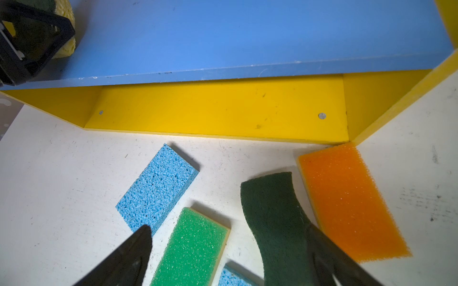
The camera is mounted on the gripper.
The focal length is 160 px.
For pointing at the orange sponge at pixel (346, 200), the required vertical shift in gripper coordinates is down.
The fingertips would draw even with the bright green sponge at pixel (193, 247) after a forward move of 0.061 metres.
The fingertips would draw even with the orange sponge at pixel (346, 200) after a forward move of 0.069 metres.
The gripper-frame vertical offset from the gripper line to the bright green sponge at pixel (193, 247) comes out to 0.115 metres down.
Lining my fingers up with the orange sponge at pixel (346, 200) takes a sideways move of 0.135 metres right.
